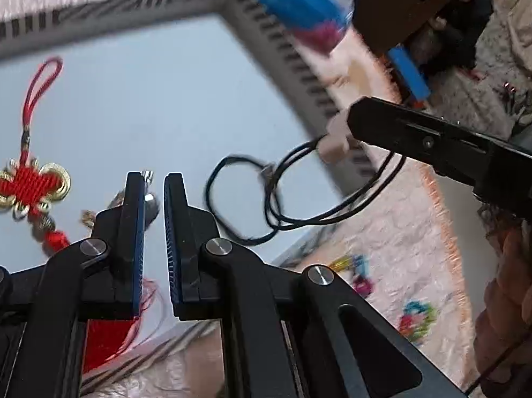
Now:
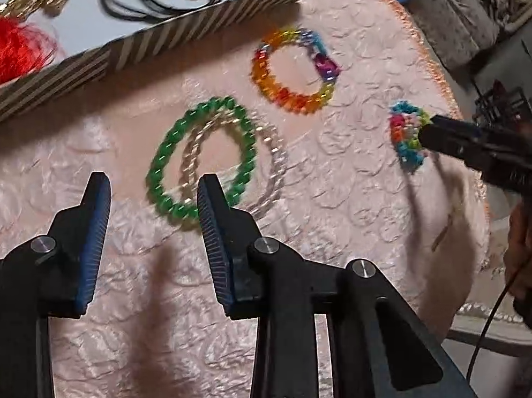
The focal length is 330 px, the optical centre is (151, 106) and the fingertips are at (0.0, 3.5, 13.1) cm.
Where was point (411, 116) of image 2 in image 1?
[420, 315]
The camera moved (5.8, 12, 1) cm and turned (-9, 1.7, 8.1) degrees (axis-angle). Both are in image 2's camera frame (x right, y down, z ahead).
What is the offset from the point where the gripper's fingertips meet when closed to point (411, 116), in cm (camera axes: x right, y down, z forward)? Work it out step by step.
In image 1: (420, 315)
Lens distortion: too large to triangulate
Depth by eye ≈ 20.4 cm
Right of the camera ≈ 20.8 cm
Down from the camera ≈ 0.8 cm
From the fingertips = (right, down, depth) − fingertips = (20.8, 0.8, 20.4) − (0.0, 3.5, 13.1) = (20.8, -2.7, 7.3) cm
Between the fingers? no
